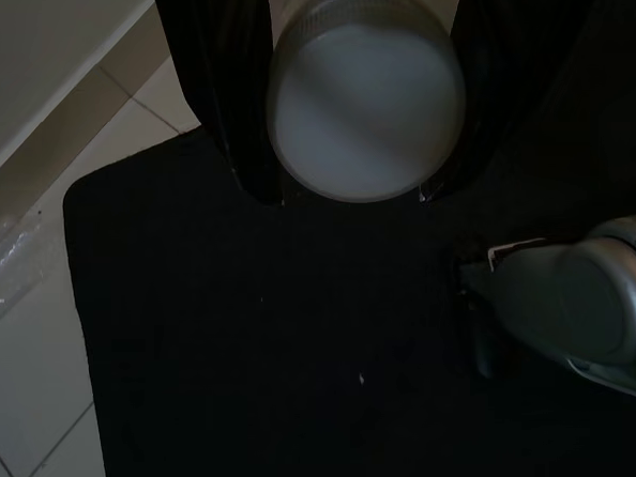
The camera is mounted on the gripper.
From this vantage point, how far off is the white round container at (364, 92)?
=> 2.9 inches.
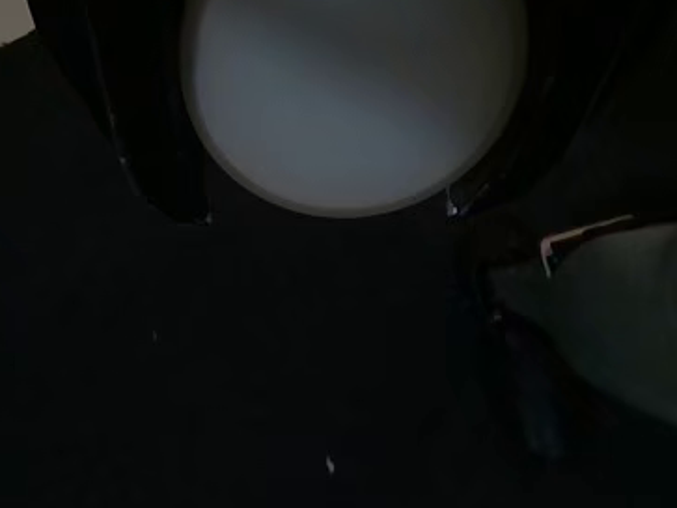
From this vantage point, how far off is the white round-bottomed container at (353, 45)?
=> 3.1 inches.
